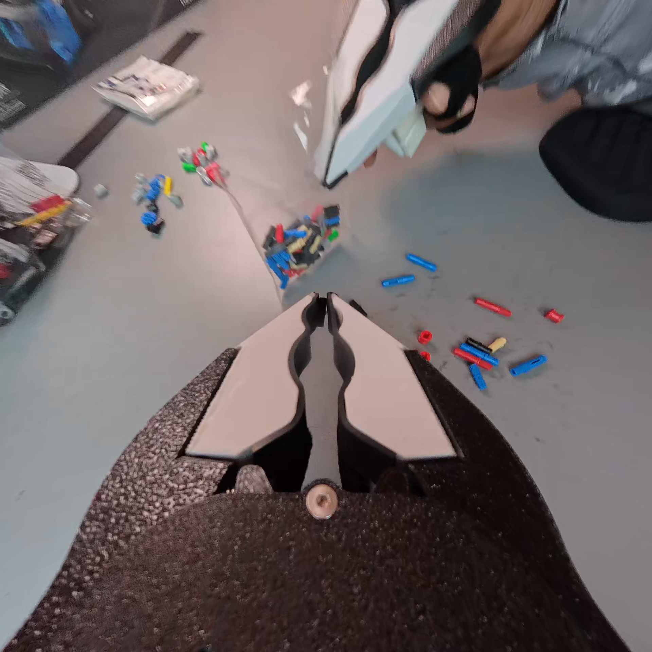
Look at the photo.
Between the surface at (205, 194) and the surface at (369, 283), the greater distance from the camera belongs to the surface at (205, 194).
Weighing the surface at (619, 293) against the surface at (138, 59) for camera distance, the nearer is the surface at (619, 293).
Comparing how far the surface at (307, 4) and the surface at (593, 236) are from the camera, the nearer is the surface at (593, 236).
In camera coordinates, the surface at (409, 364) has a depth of 9.0 cm.
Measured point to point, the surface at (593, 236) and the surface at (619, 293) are 5.2 cm apart.
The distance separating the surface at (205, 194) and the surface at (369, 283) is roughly 18.3 cm.
